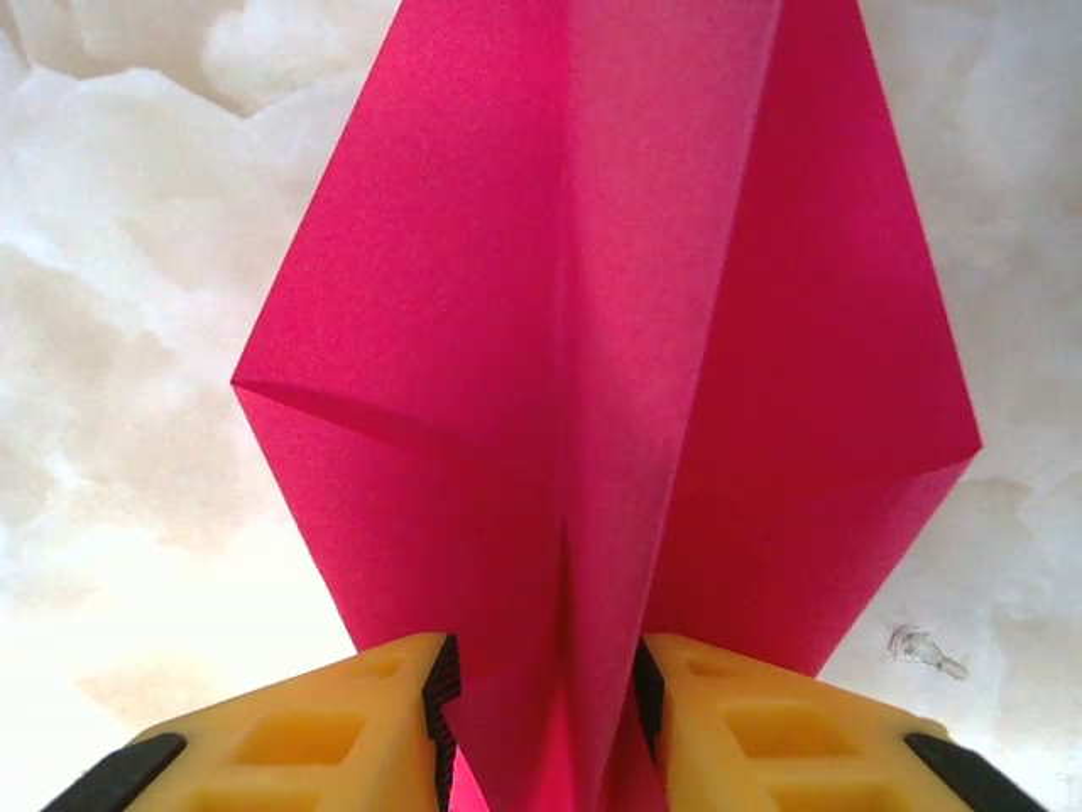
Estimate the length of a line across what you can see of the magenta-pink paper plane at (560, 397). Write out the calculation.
Actual span ≈ 10.6 cm
Edges: (275, 480), (938, 288)
Apparent span = √((938 - 275)² + (480 - 288)²) = 690 px
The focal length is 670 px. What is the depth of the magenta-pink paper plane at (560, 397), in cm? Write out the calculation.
Distance from the camera = focal length × actual span / apparent span = 670 × 10.6 / 690 = 10.3 cm
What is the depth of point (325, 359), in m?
0.101
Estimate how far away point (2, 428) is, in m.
0.112
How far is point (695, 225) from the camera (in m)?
0.097
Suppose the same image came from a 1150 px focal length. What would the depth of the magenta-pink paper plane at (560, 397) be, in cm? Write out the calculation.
Distance from the camera = focal length × actual span / apparent span = 1150 × 10.6 / 690 = 17.7 cm
